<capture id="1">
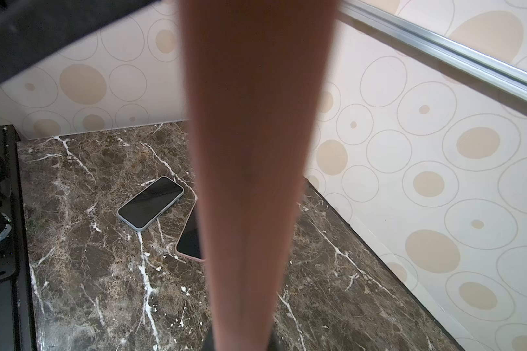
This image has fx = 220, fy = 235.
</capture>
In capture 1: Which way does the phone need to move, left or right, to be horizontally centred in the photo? Right.
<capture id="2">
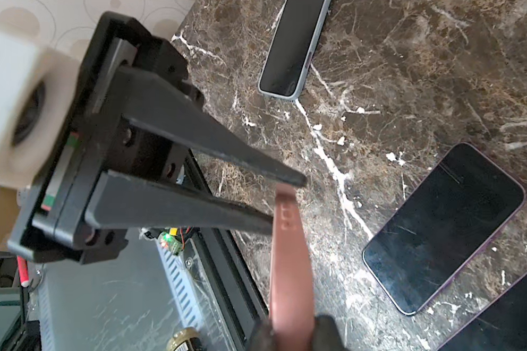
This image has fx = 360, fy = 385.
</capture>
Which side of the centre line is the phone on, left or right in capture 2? Right.
